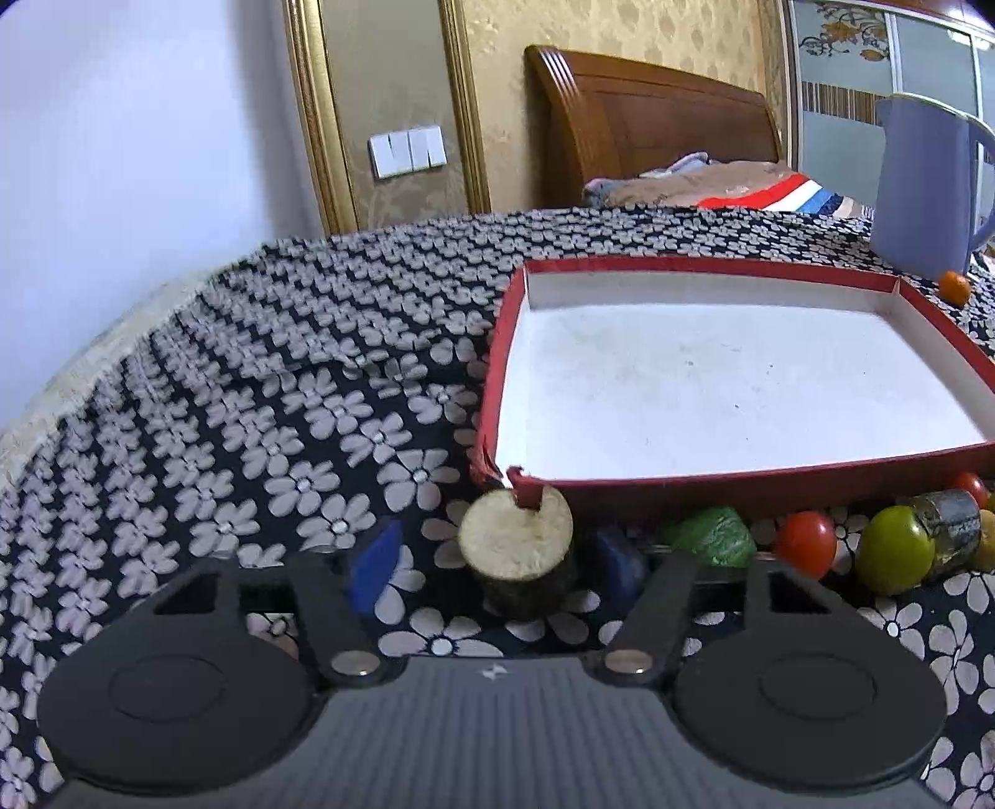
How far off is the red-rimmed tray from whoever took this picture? 235 mm
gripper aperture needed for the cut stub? 31 mm
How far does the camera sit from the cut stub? 132 mm
